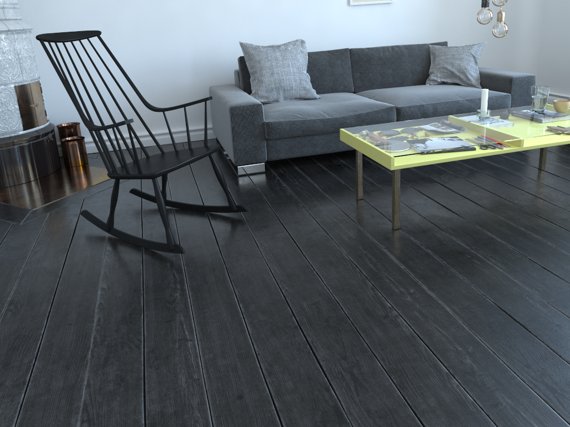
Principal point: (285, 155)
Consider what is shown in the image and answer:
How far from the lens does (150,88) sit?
13.4 ft

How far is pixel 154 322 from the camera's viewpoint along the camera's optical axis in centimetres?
176

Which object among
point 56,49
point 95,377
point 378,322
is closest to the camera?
point 95,377

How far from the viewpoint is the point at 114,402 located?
140 cm

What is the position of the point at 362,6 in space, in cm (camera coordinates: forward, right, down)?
(441, 69, -134)

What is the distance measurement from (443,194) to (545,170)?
0.79 meters

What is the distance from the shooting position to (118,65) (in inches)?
105

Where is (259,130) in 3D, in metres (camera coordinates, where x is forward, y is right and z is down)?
(3.23, -0.17, -0.16)

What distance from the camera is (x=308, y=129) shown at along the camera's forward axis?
3.29 meters

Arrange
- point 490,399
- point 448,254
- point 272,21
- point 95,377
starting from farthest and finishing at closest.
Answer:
point 272,21, point 448,254, point 95,377, point 490,399

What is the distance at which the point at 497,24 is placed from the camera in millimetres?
2460

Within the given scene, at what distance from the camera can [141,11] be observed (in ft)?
12.8

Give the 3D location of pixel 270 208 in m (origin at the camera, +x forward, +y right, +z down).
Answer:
(2.72, -0.08, 0.30)

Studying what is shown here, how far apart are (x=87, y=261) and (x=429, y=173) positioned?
81.5 inches

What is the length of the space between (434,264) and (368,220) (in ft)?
1.69

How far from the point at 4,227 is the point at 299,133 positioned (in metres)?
1.82

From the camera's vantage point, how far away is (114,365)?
1.55 metres

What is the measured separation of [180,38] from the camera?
13.3 ft

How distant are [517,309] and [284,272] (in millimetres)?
879

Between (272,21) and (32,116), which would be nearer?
(32,116)

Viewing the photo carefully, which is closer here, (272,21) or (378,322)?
(378,322)

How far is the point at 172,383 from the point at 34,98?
8.77ft

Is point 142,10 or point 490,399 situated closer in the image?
point 490,399
